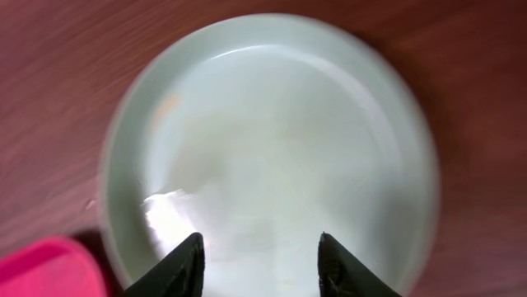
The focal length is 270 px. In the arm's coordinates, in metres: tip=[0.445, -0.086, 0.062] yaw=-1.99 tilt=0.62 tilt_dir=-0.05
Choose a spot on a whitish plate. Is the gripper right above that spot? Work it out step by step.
Whitish plate: pixel (269, 130)
Spot straight below the gripper: (289, 222)
Offset right in the picture: about -0.011 m
Offset up in the picture: about 0.055 m
Picture right, in the arm's axes = (cos(yaw), sin(yaw)) = (cos(-1.99), sin(-1.99)) = (-0.407, -0.913)
Picture up, in the arm's axes = (-sin(yaw), cos(yaw)) = (0.913, -0.407)
Move = offset right * picture right + offset up * picture up = -0.011 * (-0.407, -0.913) + 0.055 * (0.913, -0.407) = (0.055, -0.012) m
New position = tip + move = (0.445, -0.086) + (0.055, -0.012) = (0.500, -0.098) m
Length of the move = sqrt(0.055^2 + (-0.012)^2) = 0.056 m
Lined up (within 0.02 m)? 0.056 >= 0.02, so no
